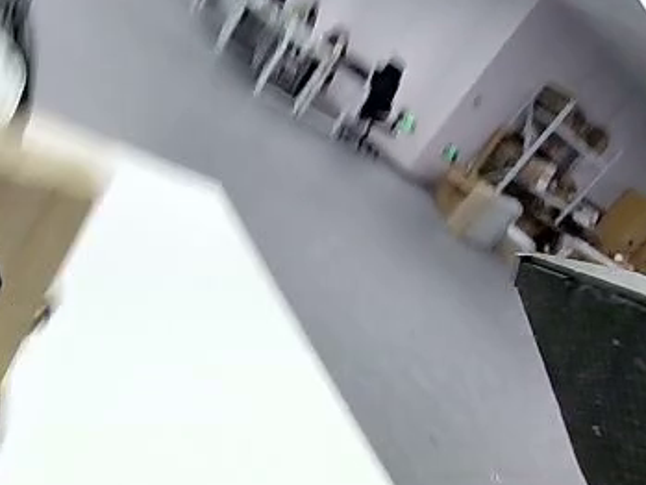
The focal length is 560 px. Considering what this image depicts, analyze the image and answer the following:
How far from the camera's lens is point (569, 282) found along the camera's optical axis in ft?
0.291

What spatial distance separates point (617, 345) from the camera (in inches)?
3.07

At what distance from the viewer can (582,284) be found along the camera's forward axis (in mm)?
86

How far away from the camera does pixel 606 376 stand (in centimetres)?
8.0

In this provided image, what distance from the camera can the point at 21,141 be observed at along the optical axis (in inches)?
5.06

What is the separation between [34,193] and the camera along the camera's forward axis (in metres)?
0.120

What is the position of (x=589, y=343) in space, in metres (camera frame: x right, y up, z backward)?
(0.036, -0.014, -0.084)

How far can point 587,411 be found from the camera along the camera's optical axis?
0.085 meters

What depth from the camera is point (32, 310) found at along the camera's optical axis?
135 millimetres

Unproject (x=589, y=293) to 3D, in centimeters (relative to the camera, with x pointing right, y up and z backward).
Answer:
(3.6, -0.7, -8.4)

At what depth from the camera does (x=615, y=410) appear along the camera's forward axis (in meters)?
0.079
